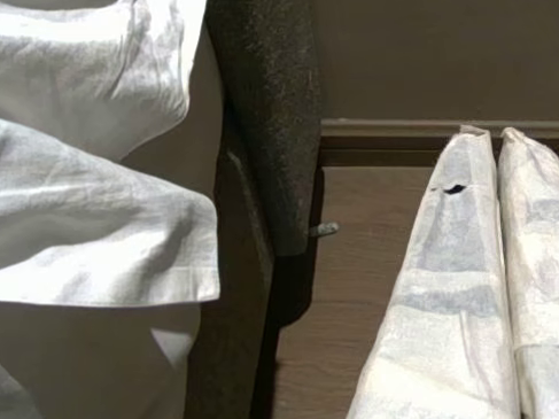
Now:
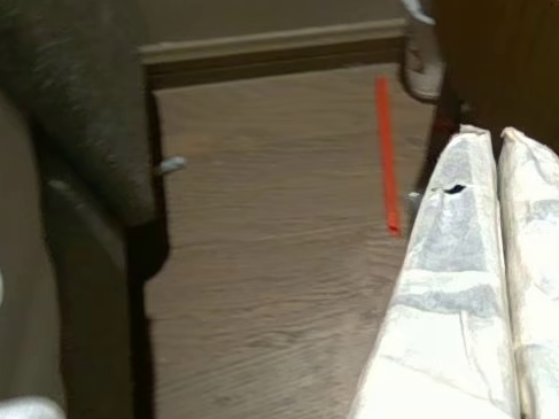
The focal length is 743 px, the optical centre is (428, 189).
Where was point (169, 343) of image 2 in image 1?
[292, 389]
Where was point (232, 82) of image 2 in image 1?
[395, 166]
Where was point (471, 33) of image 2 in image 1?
out of view
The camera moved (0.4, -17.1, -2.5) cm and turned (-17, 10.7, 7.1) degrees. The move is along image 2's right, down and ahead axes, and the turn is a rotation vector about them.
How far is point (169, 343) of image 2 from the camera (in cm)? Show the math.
In image 1: (292, 389)
Lens distortion: small
With the camera's turn undone = (292, 389) rotated by (17, -10.7, -7.1) degrees = (162, 192)
Parallax in y = 192 - 343 = -151 px
Pixels from centre = 192 - 189 = 3 px
Depth = (focal length * move down - pixels from centre * move ahead) / parallax = (743 * (-17.1) - 3 * (-2.5)) / (-151) = (-12705.3 - (-7.5)) / (-151) = -12697.8 / (-151) = 84.1 cm
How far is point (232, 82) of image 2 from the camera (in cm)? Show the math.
In image 1: (395, 166)
Lens distortion: small
With the camera's turn undone = (395, 166) rotated by (17, -10.7, -7.1) degrees = (229, -54)
Parallax in y = -54 - 82 = -136 px
Pixels from centre = -54 - 189 = -243 px
Depth = (focal length * move down - pixels from centre * move ahead) / parallax = (743 * (-17.1) - (-243) * (-2.5)) / (-136) = (-12705.3 - 607.5) / (-136) = -13312.8 / (-136) = 97.9 cm
